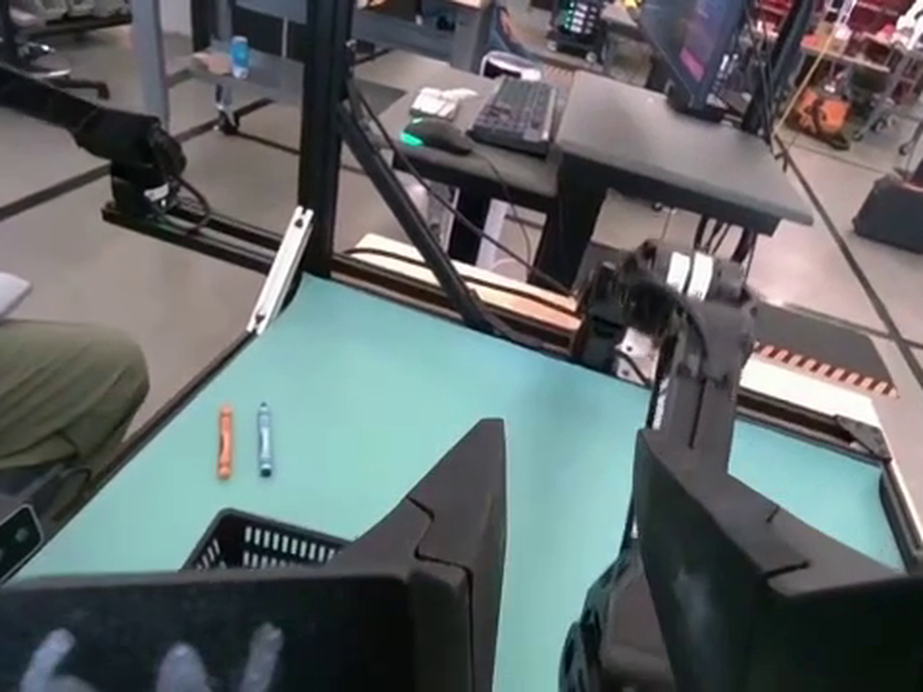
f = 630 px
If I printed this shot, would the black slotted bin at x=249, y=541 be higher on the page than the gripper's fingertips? No.
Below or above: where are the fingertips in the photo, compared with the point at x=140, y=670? The fingertips appear above the point at x=140, y=670 in the photo.
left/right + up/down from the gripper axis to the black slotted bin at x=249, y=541 The gripper should go 211 mm to the left and 234 mm down.
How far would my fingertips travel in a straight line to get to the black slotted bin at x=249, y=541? Something like 424 mm.
